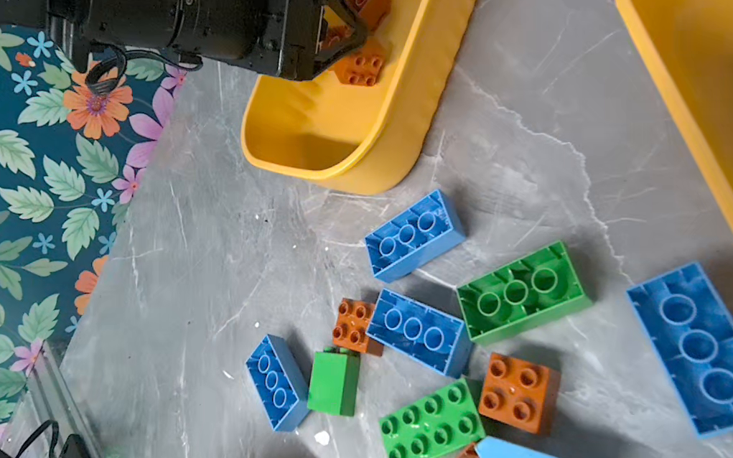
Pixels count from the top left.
Which lies at the greater depth: the surface at <309, 388> or the surface at <94, 338>?
The surface at <94, 338>.

From the camera, how far is the surface at <573, 428> in meters?
0.255 m.

How much more distant than the surface at <695, 108> is the surface at <617, 261> in meters?
0.056 m.

